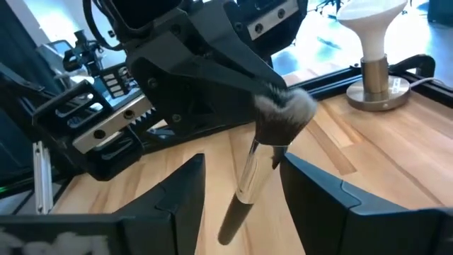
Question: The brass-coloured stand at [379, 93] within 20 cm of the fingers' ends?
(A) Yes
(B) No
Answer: B

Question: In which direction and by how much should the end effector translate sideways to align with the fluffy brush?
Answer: Right: 1.2 cm.

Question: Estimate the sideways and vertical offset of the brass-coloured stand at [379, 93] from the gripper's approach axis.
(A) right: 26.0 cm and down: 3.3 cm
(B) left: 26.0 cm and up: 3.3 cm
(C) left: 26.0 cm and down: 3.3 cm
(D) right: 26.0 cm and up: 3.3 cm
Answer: A

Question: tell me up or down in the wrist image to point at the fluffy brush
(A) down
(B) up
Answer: B

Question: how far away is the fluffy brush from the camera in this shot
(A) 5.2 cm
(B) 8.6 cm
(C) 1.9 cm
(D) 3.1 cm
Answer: B

